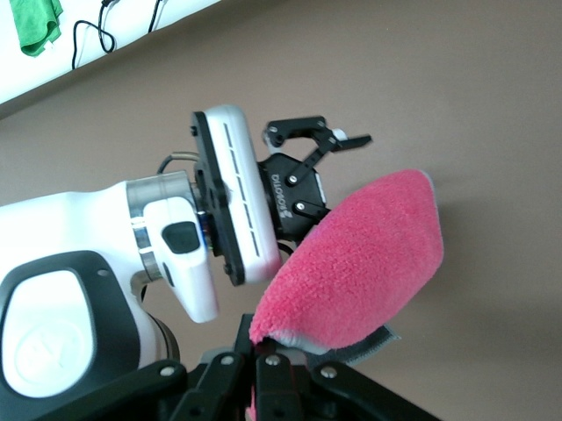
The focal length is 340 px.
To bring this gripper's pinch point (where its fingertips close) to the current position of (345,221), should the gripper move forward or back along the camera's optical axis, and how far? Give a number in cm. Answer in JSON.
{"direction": "forward", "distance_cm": 2.3}

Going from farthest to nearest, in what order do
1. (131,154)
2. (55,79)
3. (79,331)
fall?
1. (55,79)
2. (131,154)
3. (79,331)

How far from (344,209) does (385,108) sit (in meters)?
0.39

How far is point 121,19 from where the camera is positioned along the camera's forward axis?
759mm

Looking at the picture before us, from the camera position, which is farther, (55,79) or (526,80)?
(55,79)

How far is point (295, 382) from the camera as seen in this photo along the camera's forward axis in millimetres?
109

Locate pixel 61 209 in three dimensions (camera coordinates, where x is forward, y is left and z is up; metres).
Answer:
(0.260, 0.171, 0.002)

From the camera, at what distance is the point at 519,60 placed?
0.46 meters

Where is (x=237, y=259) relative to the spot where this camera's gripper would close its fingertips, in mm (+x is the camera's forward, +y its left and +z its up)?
(93, 24, 24)

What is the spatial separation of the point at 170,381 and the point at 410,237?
0.15 m

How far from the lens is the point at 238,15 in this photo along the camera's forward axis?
636mm

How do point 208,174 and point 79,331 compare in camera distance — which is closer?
point 79,331

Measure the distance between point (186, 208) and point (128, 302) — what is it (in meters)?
0.08

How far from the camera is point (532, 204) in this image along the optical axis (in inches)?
17.88

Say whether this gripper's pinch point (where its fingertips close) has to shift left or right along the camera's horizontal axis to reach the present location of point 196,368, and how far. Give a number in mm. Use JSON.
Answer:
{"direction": "left", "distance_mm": 20}

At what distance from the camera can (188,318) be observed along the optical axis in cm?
69.8

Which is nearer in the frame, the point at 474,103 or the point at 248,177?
the point at 248,177

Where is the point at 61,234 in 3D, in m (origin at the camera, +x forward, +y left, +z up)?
(0.251, 0.165, -0.017)

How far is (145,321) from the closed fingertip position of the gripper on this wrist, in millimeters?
101

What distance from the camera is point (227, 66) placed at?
2.124 ft

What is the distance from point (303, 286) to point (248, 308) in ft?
1.69

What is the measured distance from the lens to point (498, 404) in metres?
0.47

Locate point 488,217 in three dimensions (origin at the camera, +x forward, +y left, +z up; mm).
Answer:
(476, -290, -7)

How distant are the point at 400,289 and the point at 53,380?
199 mm

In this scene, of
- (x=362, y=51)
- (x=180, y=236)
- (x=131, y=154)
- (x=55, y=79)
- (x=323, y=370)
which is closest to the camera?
(x=323, y=370)

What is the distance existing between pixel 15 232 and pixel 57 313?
88 mm

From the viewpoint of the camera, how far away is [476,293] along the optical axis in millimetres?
484
